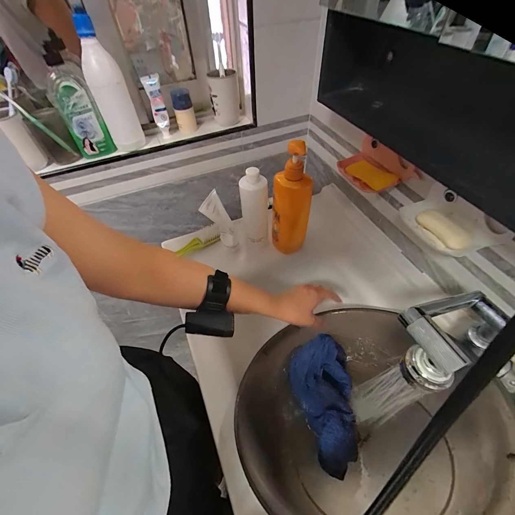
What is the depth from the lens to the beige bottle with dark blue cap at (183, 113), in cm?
74.8
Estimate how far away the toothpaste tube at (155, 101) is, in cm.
69.6
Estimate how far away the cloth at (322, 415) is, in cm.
49.7
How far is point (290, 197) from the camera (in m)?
0.56
